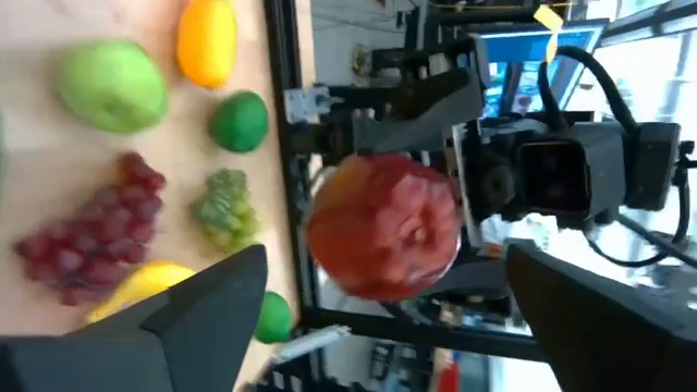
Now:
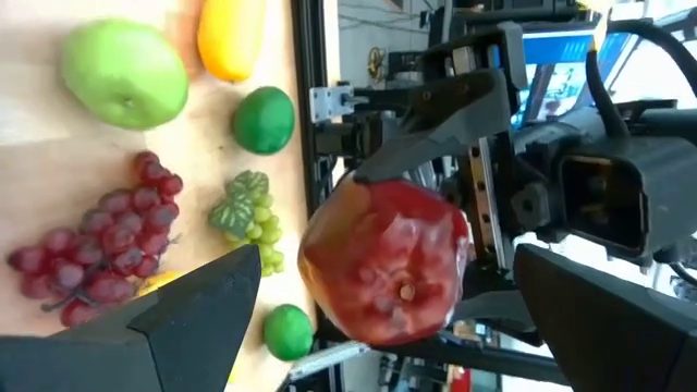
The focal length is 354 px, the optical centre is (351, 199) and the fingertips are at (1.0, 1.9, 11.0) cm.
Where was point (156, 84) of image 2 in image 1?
[139, 94]
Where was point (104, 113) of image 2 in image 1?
[94, 120]
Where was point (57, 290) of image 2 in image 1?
[58, 273]
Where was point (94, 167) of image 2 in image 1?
[86, 166]
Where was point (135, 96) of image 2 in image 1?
[121, 104]
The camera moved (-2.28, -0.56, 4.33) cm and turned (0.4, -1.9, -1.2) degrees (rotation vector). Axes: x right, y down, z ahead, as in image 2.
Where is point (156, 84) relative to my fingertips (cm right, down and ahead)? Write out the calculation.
Same point in image 1: (139, 94)
Lens distortion: small, but there's too little parallax to triangulate reliably
Depth ≈ 23.2 cm
Right of the camera = (x - centre x) · depth / focal length = (156 - 351) · 23.2 / 354 = -12.8 cm
Down from the camera = (y - centre y) · depth / focal length = (84 - 199) · 23.2 / 354 = -7.5 cm
From the fingertips = (right, down, depth) - fingertips = (-12.8, -7.5, 23.2) - (1.0, 1.9, 11.0) = (-13.8, -9.4, 12.2) cm
Between the fingers? no
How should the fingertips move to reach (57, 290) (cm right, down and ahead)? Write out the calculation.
Same point in image 1: (58, 273)
Lens distortion: small
Without the rotation = (58, 273) rotated by (-0.4, 1.9, 1.2) degrees = (75, 268)
Parallax in y = 268 - 290 = -22 px
Pixels from centre = 268 - 199 = 69 px
Depth = (focal length · move down - pixels from centre · move ahead) / parallax = (354 · (-0.56) - 69 · 4.33) / (-22) = (-198.24 - 298.77) / (-22) = -497.01 / (-22) = 22.6 cm
Right of the camera ≈ -19.1 cm
Down from the camera ≈ 5.9 cm
From the fingertips = (right, down, depth) - fingertips = (-19.1, 5.9, 22.6) - (1.0, 1.9, 11.0) = (-20.1, 4.0, 11.6) cm
Between the fingers? no
